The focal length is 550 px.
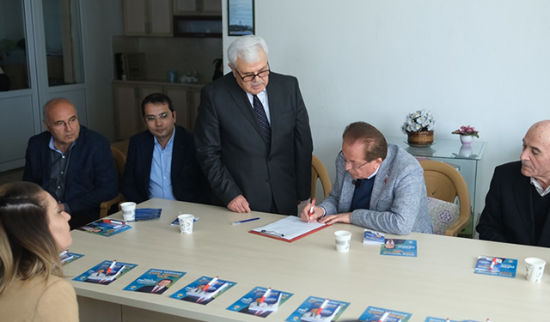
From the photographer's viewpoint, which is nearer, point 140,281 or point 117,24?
point 140,281

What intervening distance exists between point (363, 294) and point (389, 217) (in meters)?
0.62

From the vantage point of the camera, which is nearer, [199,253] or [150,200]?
[199,253]

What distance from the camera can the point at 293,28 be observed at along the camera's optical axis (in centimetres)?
408

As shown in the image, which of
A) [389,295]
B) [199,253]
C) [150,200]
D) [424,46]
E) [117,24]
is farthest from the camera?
[117,24]

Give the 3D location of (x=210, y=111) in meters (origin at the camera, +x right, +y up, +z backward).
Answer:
(-0.34, 0.26, -2.92)

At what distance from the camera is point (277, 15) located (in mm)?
4105

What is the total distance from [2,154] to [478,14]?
5.25 m

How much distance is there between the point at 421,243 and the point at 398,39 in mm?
1912

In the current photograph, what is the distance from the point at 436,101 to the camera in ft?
12.5

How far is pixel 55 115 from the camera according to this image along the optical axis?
3.43 metres

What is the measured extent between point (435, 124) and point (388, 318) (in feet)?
7.60

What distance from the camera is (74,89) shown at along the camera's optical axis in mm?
7133

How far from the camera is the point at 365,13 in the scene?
3857 mm

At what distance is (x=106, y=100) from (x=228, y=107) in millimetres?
5275

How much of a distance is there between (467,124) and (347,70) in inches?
36.0

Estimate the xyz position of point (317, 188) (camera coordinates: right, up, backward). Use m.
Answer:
(0.33, -0.21, -4.30)

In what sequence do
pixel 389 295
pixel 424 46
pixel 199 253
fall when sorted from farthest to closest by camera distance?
1. pixel 424 46
2. pixel 199 253
3. pixel 389 295

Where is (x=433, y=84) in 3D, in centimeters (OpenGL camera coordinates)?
(109, 52, -379)

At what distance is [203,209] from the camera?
2.90 m

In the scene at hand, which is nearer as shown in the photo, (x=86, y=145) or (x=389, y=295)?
(x=389, y=295)

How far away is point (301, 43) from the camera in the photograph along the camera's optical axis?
4082 millimetres

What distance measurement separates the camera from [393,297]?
184 cm
